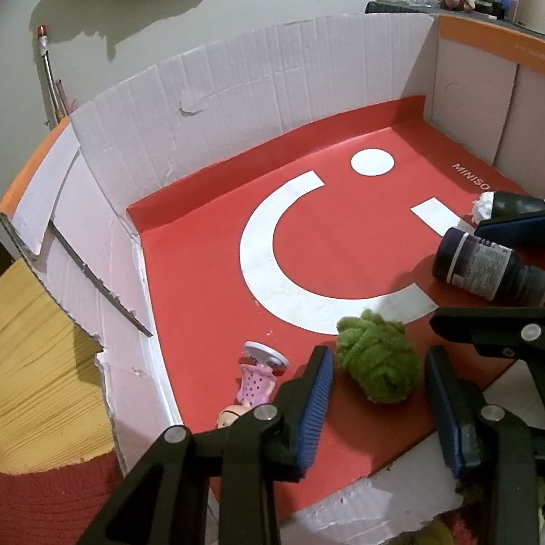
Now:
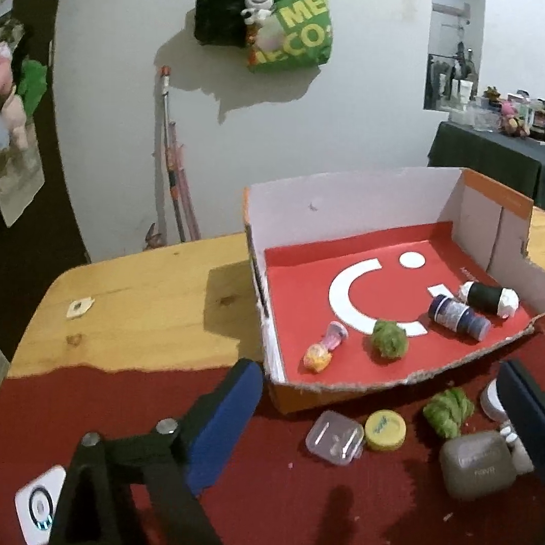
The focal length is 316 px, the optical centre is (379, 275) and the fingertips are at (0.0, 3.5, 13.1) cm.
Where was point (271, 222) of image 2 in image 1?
[126, 156]
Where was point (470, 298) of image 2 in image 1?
[500, 222]
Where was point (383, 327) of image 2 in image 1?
[362, 339]
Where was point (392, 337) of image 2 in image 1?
[386, 365]
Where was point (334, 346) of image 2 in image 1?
[267, 396]
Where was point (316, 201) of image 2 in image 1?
[192, 98]
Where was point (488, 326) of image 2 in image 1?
out of view
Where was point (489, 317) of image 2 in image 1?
[544, 265]
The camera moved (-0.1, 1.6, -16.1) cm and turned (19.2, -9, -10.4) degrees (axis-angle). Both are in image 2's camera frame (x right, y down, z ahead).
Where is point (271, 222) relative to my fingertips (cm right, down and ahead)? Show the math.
Match in image 1: (126, 156)
Lens distortion: too large to triangulate
Estimated depth ≈ 34.5 cm
Right of the camera ≈ -12.4 cm
Down from the camera ≈ -6.1 cm
From the fingertips = (right, down, depth) - fingertips = (-12.4, -6.1, 34.5) - (0.0, 3.5, 13.1) = (-12.4, -9.6, 21.4) cm
Would closing now pinch that exact spot? no
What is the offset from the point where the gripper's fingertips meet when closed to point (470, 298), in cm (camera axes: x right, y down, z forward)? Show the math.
Match in image 1: (500, 222)
Lens distortion: small
Corrected for the turn = (500, 222) rotated by (-19.2, 9, 10.4) degrees = (562, 358)
Parallax in x = 562 - 470 = 92 px
Pixels from centre = 562 - 379 = 183 px
Depth = (focal length × move right - pixels from centre × move ahead) / parallax = (316 × (-0.1) - 183 × (-16.1)) / 92 = (-31.6 - (-2946.3)) / 92 = 2914.7 / 92 = 31.7 cm
Right of the camera ≈ 9.4 cm
Down from the camera ≈ 2.4 cm
From the fingertips = (right, down, depth) - fingertips = (9.4, 2.4, 31.7) - (0.0, 3.5, 13.1) = (9.4, -1.1, 18.6) cm
Would closing now pinch that exact spot? no
